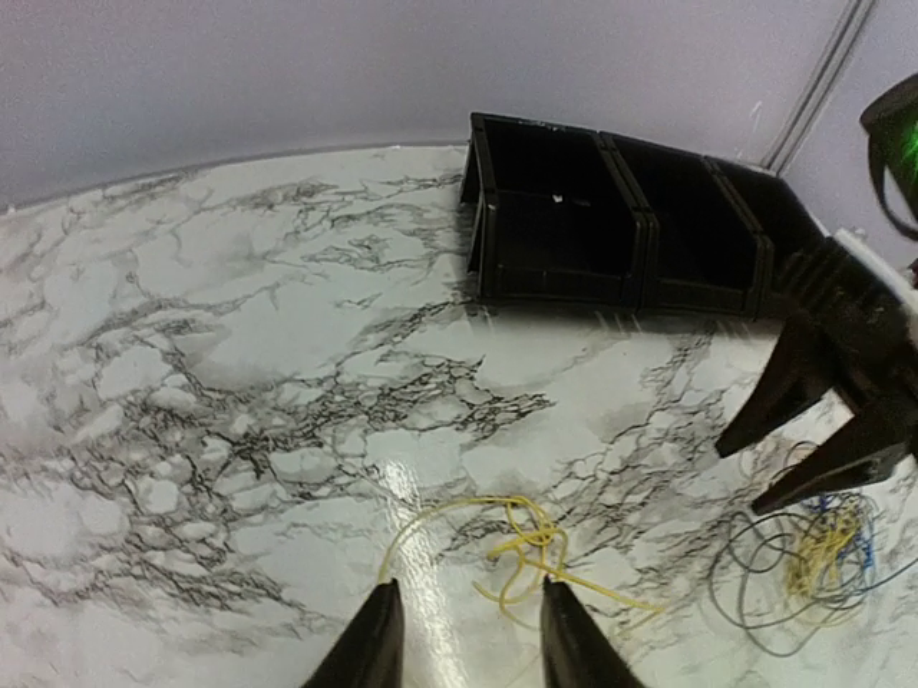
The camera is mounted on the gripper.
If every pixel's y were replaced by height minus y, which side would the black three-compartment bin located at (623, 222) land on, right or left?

right

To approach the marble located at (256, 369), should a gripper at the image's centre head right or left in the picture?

left

